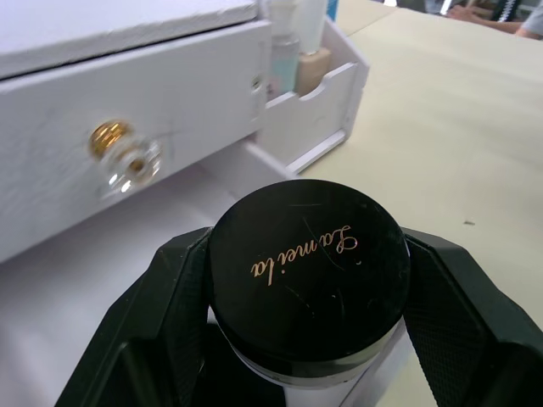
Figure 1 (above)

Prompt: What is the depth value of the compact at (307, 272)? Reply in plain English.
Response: In camera coordinates, the compact at (307, 272) has a depth of 7.5 centimeters.

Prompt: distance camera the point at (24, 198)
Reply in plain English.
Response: From where the picture was taken, the point at (24, 198) is about 9.1 centimeters away.

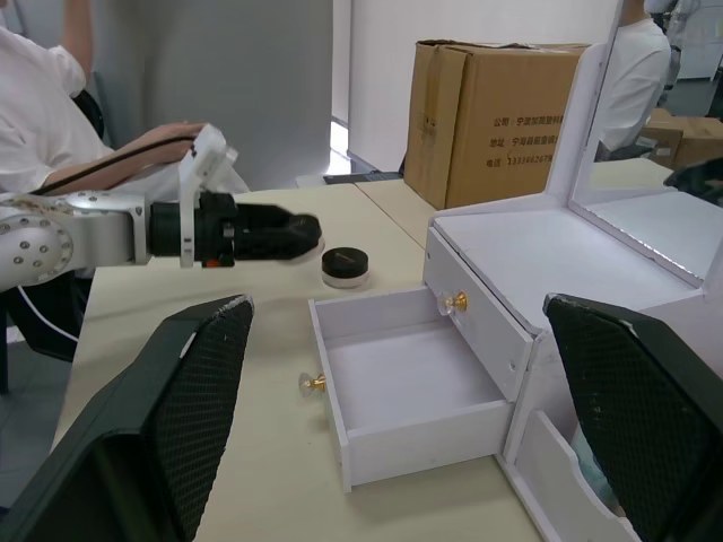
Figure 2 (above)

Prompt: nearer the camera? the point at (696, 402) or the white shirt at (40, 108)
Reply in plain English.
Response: Of the point at (696, 402) and the white shirt at (40, 108), the camera is closer to the point at (696, 402).

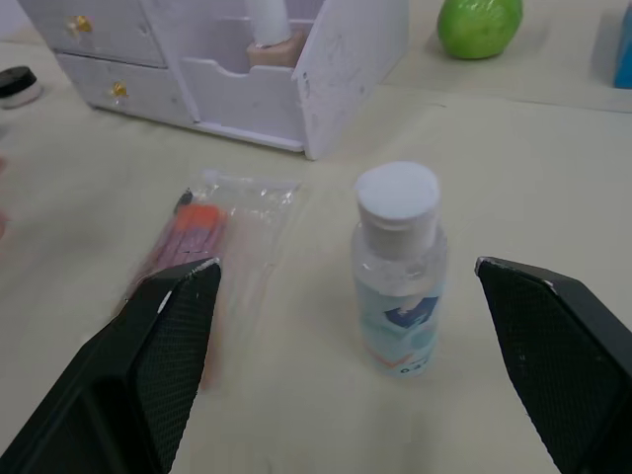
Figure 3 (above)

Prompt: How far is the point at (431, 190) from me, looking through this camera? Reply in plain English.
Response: From the look of it, the point at (431, 190) is 10.2 centimeters from the camera.

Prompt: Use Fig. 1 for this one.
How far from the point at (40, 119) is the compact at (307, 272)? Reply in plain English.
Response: The compact at (307, 272) and the point at (40, 119) are 7.9 centimeters apart.

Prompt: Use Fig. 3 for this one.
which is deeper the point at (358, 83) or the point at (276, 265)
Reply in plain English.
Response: From the camera's viewpoint, the farther of the point at (358, 83) and the point at (276, 265) is the point at (358, 83).

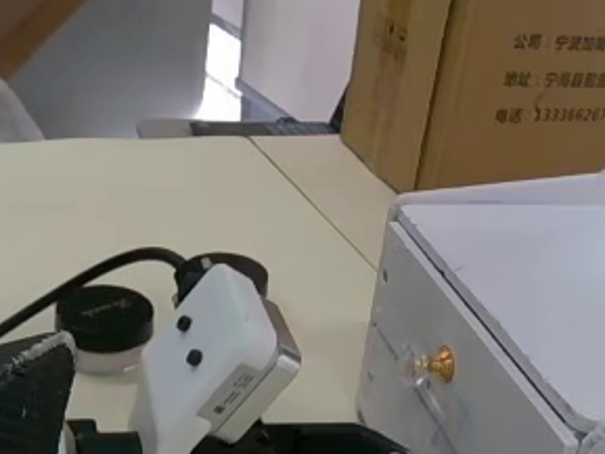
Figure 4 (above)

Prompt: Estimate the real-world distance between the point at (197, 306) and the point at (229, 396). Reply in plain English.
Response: The point at (197, 306) and the point at (229, 396) sit about 3.5 centimeters from each other.

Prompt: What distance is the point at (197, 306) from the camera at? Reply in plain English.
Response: Relative to the camera, the point at (197, 306) sits at a depth of 26.8 centimeters.

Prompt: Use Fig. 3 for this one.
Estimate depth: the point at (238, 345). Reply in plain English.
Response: The distance between the lens and the point at (238, 345) is 19.7 centimeters.

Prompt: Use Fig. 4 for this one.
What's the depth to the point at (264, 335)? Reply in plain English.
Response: Measured from the camera, the point at (264, 335) is 24.4 centimeters away.

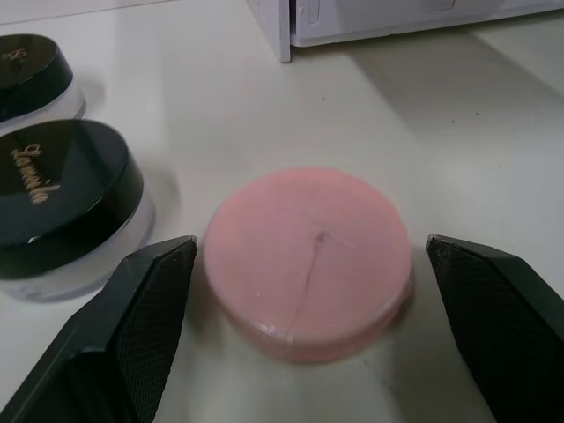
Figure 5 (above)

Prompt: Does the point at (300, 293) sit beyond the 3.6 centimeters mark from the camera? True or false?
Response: True

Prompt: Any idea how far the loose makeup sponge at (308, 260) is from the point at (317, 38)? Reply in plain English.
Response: The vector from the loose makeup sponge at (308, 260) to the point at (317, 38) has a length of 12.6 centimeters.

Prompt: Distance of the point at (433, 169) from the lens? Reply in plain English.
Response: The z-distance from the camera to the point at (433, 169) is 12.4 centimeters.

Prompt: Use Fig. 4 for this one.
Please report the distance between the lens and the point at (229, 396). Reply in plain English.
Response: The point at (229, 396) appears at a camera distance of 24.7 centimeters.

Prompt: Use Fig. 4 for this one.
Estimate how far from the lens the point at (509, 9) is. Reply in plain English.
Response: The estimated depth of the point at (509, 9) from the camera is 62.2 centimeters.

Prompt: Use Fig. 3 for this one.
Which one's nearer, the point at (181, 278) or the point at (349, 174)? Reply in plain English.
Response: Out of the point at (181, 278) and the point at (349, 174), closest to the camera is the point at (181, 278).

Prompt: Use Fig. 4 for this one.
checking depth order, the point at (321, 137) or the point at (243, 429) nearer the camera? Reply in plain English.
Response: When the point at (321, 137) and the point at (243, 429) are compared by distance to the camera, the closer is the point at (243, 429).

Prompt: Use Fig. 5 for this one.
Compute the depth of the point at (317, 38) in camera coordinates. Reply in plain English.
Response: The camera depth at the point at (317, 38) is 16.8 centimeters.

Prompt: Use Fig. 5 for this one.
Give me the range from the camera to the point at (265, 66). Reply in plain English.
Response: The camera sees the point at (265, 66) at a depth of 18.1 centimeters.

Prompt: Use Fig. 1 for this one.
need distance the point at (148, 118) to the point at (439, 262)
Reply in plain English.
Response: In the real scene, the point at (148, 118) and the point at (439, 262) are separated by 9.3 centimeters, point to point.

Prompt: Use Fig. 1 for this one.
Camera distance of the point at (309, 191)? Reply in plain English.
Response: The z-distance from the camera to the point at (309, 191) is 9.1 centimeters.

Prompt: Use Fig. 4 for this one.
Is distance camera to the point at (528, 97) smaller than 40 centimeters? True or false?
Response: False

